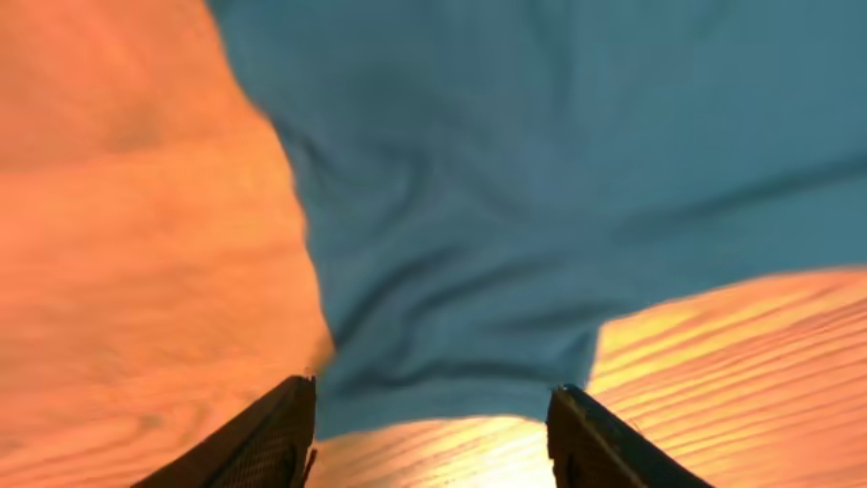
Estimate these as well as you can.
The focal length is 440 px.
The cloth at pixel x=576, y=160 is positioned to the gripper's right.
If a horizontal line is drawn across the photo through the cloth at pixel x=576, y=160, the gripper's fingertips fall below it.
